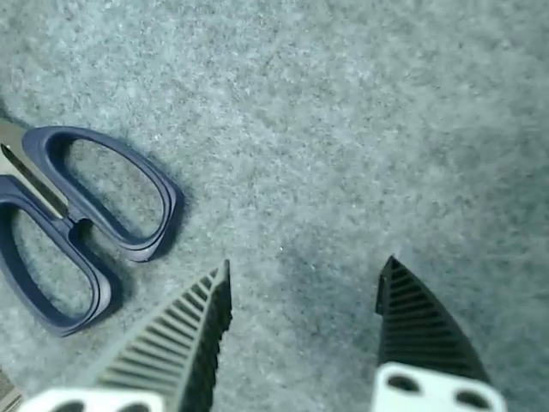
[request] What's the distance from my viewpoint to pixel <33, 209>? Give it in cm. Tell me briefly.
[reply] That's 18.5cm.
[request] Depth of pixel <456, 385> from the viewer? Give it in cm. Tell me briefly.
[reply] Pixel <456, 385> sits about 7.3cm away.
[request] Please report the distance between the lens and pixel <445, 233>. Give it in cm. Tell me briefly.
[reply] Estimated at 15.8cm.
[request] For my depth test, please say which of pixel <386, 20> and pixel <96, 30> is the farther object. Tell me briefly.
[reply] Pixel <96, 30> is further.
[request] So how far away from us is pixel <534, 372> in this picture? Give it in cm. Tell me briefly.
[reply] It's about 15.8cm away.
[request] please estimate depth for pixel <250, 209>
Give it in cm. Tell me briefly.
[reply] Around 17.3cm.
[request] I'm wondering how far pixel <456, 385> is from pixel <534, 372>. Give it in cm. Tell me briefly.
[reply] 11.8cm or so.
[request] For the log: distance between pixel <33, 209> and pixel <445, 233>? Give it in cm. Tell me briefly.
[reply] 18.4cm or so.
